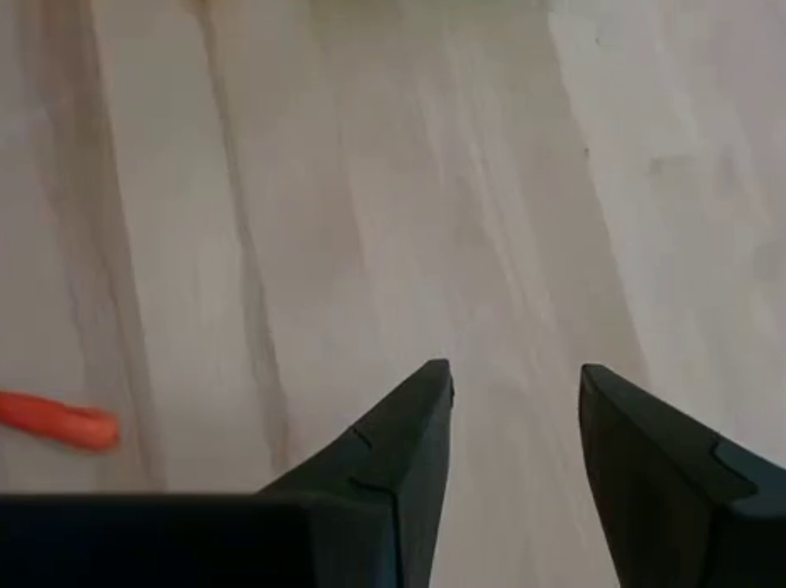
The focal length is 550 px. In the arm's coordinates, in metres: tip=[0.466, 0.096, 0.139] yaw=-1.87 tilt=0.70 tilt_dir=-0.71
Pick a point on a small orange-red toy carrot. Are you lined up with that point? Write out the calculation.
Small orange-red toy carrot: at (84, 428)
Spot straight below the gripper: (388, 415)
Error right in the image ~ -0.111 m
Error up in the image ~ -0.008 m
Image right, in the arm's axes = (cos(yaw), sin(yaw)) = (cos(-1.87), sin(-1.87)) = (-0.295, -0.956)
Image up, in the arm's axes = (-sin(yaw), cos(yaw)) = (0.956, -0.295)
Move = error right * image right + error up * image up = -0.111 * (-0.295, -0.956) + (-0.008) * (0.956, -0.295) = (0.025, 0.108) m
Target = tip + move = (0.466, 0.096) + (0.025, 0.108) = (0.491, 0.204) m
Distance to move = sqrt(0.025**2 + 0.108**2) = 0.111 m
Lined up (within 0.02 m)? 0.111 >= 0.02, so no
